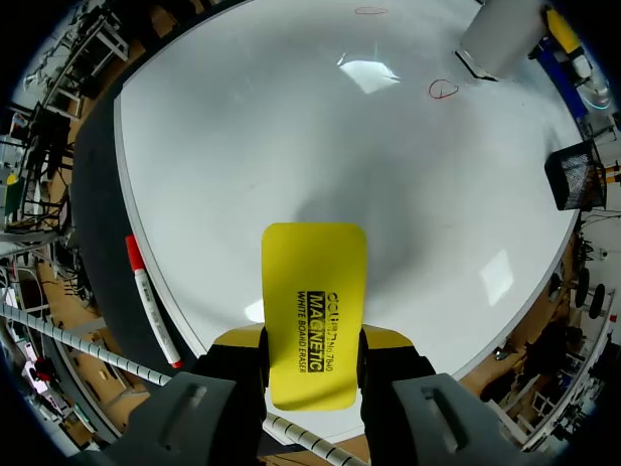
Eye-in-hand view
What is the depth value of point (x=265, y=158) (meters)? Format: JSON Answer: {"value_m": 0.159}
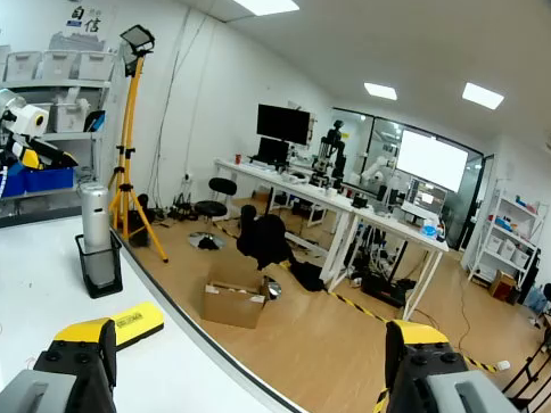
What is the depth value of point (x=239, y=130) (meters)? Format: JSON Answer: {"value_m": 3.428}
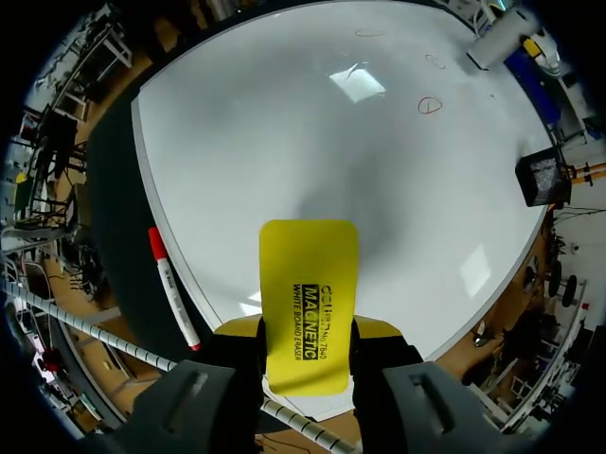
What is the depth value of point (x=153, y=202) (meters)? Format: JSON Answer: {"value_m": 0.179}
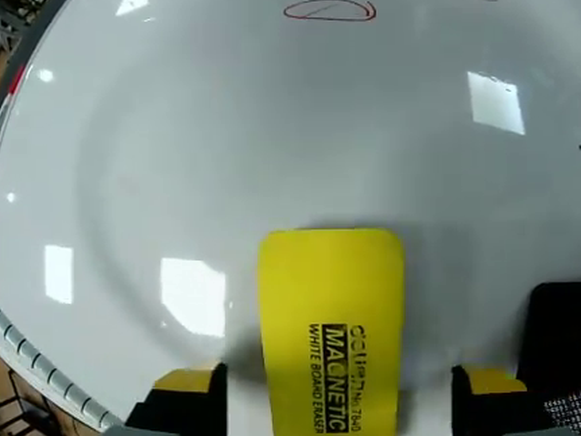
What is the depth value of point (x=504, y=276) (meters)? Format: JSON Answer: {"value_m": 0.105}
